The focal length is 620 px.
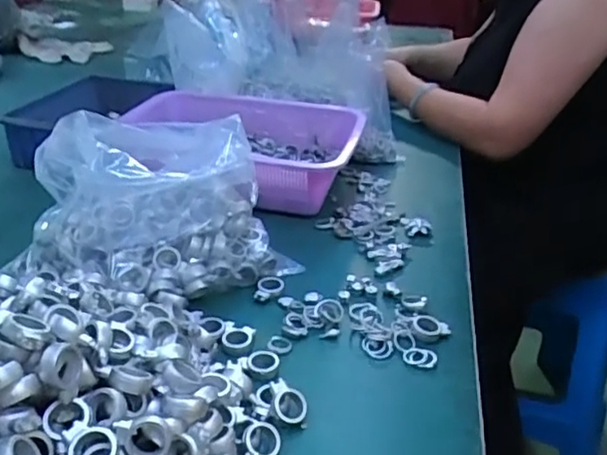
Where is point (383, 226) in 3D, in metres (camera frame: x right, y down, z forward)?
(0.090, -0.001, 0.698)

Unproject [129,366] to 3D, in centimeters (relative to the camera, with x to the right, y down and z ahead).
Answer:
(-11.3, 9.1, 40.6)

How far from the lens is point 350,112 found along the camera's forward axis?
810 mm

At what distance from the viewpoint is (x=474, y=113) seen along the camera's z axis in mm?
847

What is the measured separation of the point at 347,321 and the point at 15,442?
0.984ft

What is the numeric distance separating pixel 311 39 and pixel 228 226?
2.197ft

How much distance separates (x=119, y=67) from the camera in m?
1.02

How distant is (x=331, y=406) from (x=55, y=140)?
310 mm

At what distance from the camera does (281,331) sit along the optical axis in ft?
1.78

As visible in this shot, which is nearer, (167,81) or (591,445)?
(167,81)

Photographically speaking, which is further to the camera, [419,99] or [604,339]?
[604,339]

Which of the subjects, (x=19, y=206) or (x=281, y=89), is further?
(x=281, y=89)

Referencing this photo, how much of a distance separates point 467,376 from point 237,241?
24.4 centimetres

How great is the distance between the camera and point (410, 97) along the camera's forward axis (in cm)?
93.5

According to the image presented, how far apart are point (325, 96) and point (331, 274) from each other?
36.5 cm

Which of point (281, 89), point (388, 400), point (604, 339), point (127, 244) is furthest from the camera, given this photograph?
point (604, 339)

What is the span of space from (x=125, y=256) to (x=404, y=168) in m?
0.42

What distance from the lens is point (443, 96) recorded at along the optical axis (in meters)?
0.88

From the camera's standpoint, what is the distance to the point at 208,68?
85.5 centimetres

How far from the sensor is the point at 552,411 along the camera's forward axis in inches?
46.48

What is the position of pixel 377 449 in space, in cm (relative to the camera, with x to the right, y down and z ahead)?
(5.2, 15.7, 44.1)

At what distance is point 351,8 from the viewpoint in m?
1.04

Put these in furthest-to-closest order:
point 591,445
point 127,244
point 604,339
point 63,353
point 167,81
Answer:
point 591,445, point 604,339, point 167,81, point 127,244, point 63,353
